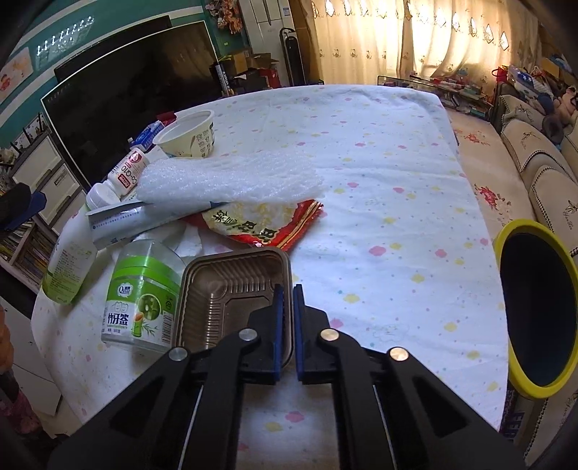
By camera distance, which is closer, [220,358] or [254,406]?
[220,358]

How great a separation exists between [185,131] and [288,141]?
16.3 centimetres

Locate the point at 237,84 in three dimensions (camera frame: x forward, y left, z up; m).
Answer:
(1.603, 0.431, 1.348)

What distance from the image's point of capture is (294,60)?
174.0 centimetres

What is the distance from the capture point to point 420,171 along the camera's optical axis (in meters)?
0.185

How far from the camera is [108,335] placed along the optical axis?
0.088 metres

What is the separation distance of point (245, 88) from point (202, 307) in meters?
2.046

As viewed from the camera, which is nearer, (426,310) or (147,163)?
(426,310)

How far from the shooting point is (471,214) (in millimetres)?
145

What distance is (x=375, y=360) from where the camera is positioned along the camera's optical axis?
0.067 m

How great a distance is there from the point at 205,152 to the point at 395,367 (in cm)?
29.9

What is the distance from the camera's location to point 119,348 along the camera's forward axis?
0.419 feet

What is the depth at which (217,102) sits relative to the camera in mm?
384

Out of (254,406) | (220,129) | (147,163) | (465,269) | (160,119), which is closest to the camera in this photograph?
(254,406)

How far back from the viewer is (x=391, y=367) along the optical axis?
59mm

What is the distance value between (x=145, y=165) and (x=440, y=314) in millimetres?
386

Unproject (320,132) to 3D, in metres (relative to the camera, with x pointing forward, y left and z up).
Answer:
(0.259, -0.043, 0.133)

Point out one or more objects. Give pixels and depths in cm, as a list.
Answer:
- green jar [143,296]: 10.5 cm
- brown tray [231,289]: 13.2 cm
